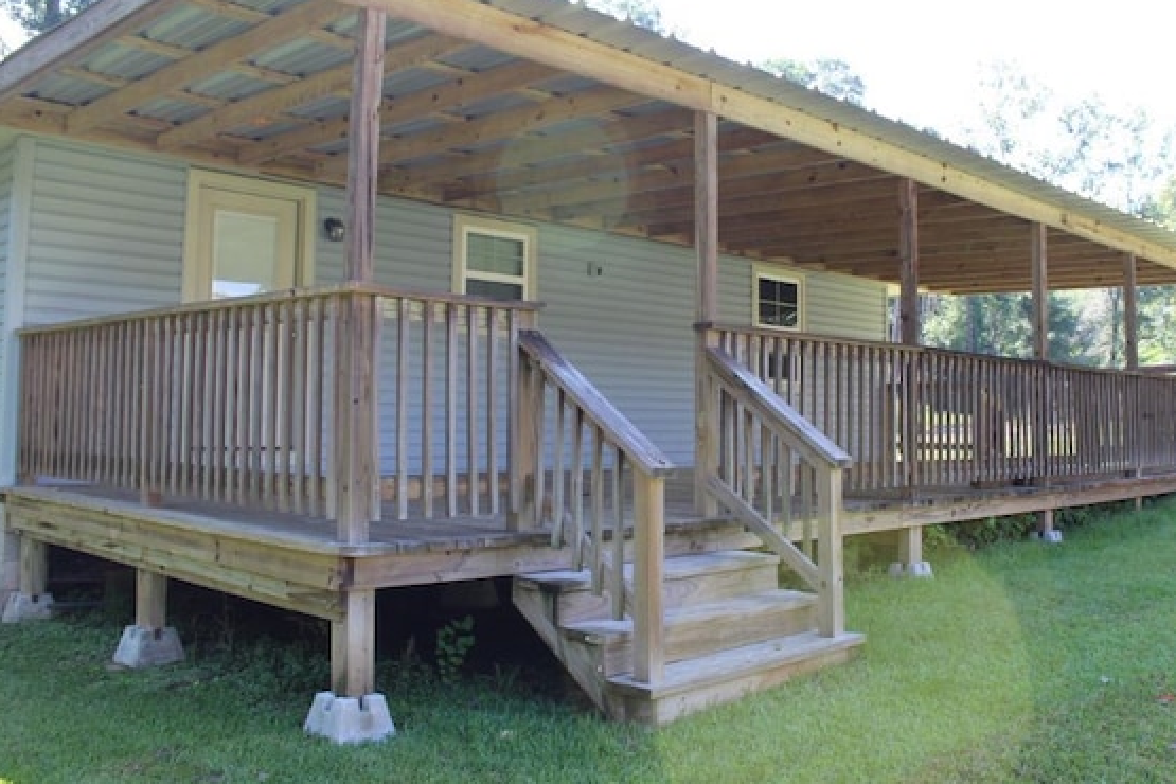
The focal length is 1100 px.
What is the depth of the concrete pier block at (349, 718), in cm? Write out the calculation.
Opposite edges: (303, 725), (395, 727)
Real size: about 34.7 cm
Apparent size = sqrt((395 - 303)^2 + (727 - 725)^2) = 92 px
Depth = focal length * real size / apparent size = 1100 * 34.7 / 92 = 414.9 cm
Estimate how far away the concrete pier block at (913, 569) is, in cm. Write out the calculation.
Opposite edges: (888, 569), (933, 569)
Real size: about 30.7 cm
Apparent size = 933 - 888 = 45 px
Depth = focal length * real size / apparent size = 1100 * 30.7 / 45 = 750.4 cm
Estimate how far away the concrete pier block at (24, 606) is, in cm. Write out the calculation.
Opposite edges: (2, 612), (54, 612)
Real size: about 30.3 cm
Apparent size = 54 - 2 = 52 px
Depth = focal length * real size / apparent size = 1100 * 30.3 / 52 = 641.0 cm
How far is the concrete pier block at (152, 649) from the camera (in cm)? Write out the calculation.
Opposite edges: (113, 651), (184, 654)
Real size: about 34.9 cm
Apparent size = sqrt((184 - 113)^2 + (654 - 651)^2) = 71 px
Depth = focal length * real size / apparent size = 1100 * 34.9 / 71 = 540.7 cm
